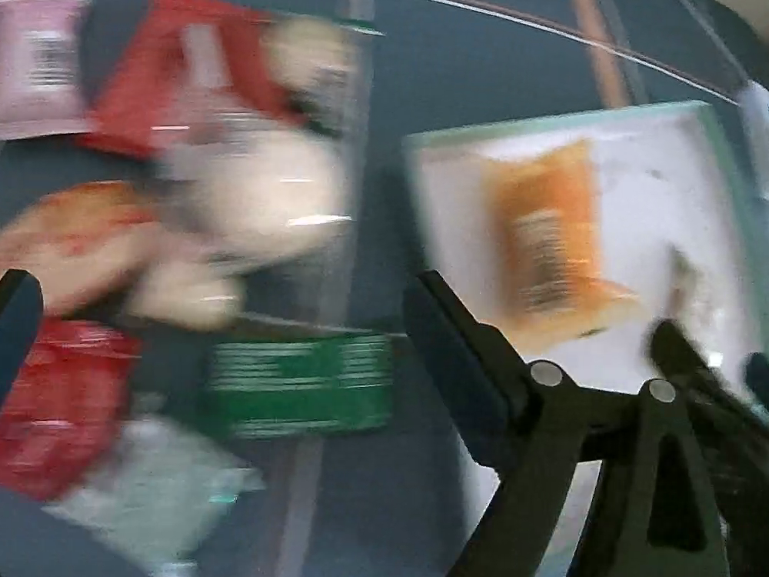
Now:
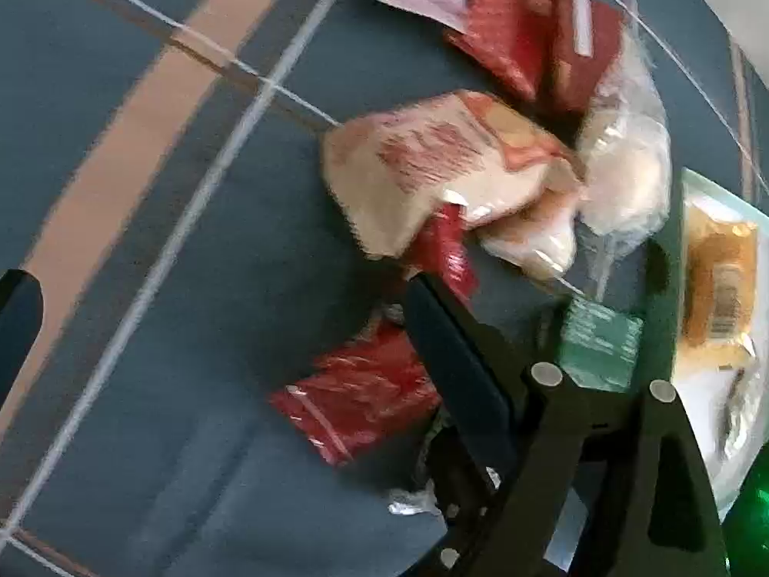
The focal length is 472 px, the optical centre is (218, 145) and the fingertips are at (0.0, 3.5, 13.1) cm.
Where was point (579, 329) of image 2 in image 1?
[245, 376]
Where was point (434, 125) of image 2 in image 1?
[7, 240]
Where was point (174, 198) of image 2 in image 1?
out of view
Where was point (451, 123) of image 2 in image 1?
[21, 233]
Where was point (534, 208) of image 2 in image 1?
[143, 275]
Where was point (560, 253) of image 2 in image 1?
[199, 307]
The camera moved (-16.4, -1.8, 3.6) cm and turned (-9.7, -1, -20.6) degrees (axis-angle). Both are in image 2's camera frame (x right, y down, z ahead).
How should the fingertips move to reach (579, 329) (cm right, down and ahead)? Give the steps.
Match in image 1: (245, 376)
Lens distortion: too large to triangulate
Depth by eye ≈ 13.6 cm
Right of the camera ≈ 14.3 cm
Down from the camera ≈ 7.3 cm
From the fingertips = (right, down, depth) - fingertips = (14.3, 7.3, 13.6) - (0.0, 3.5, 13.1) = (14.3, 3.8, 0.5) cm
Would closing now pinch that exact spot? no
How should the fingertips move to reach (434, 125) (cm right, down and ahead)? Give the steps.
Match in image 1: (7, 240)
Lens distortion: too large to triangulate
Depth by eye ≈ 15.2 cm
Right of the camera ≈ 7.5 cm
Down from the camera ≈ -0.7 cm
From the fingertips = (right, down, depth) - fingertips = (7.5, -0.7, 15.2) - (0.0, 3.5, 13.1) = (7.5, -4.2, 2.1) cm
Would closing now pinch that exact spot? no
